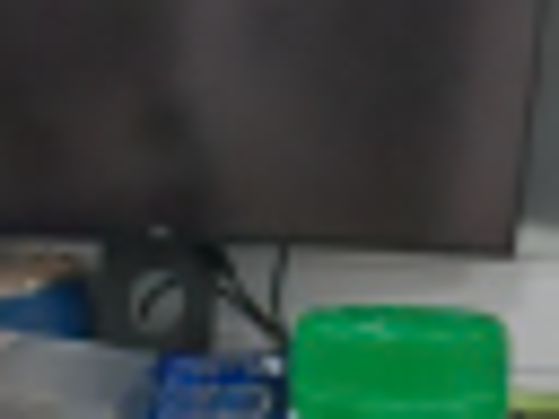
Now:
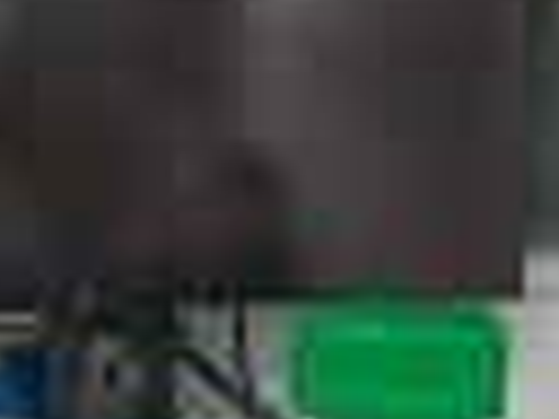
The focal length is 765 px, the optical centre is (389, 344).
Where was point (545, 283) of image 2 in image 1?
[528, 249]
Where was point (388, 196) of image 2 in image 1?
[413, 167]
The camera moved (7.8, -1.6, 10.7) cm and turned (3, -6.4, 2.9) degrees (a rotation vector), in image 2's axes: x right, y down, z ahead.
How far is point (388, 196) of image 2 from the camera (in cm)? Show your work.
Same point in image 1: (413, 167)
Lens distortion: small
Without the rotation = (413, 167) rotated by (-3, 6.4, -2.9) degrees = (490, 204)
Shift in x = 490 − 388 = 102 px
Pixels from centre = 490 − 389 = 101 px
Depth = (focal length × move right − pixels from centre × move ahead) ÷ shift = (765 × 7.8 − 101 × 10.7) ÷ 102 = (5967 − 1080.7) ÷ 102 = 4886.3 ÷ 102 = 47.9 cm
